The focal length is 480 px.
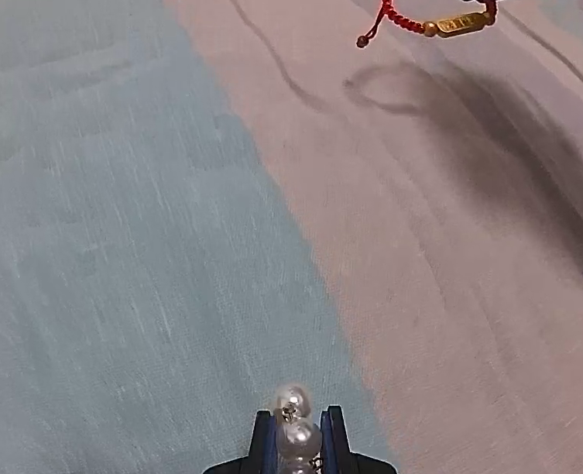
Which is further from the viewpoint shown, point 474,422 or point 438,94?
point 438,94

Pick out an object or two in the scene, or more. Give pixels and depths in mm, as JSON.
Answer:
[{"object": "striped bedsheet", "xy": [115, 194], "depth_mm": 196}]

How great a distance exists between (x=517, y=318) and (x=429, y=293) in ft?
0.15

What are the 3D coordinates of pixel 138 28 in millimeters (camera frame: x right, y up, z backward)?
(-101, 144, -289)

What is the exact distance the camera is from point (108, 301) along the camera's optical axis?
0.17 metres

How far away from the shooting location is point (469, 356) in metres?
0.18

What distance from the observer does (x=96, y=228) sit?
184 millimetres

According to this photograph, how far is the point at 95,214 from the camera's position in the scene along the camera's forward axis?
0.19 meters

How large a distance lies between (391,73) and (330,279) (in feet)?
0.54

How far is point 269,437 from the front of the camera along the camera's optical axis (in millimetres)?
105

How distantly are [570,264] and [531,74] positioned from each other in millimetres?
196

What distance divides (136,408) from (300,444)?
0.07m

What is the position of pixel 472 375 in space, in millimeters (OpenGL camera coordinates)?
(72, -53, -173)

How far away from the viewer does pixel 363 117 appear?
0.25m

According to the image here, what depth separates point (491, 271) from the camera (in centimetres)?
20.6

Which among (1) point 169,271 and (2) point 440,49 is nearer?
(1) point 169,271

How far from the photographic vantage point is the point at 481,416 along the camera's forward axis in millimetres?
164

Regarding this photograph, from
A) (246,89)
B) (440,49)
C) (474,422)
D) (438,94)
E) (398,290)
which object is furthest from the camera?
(440,49)
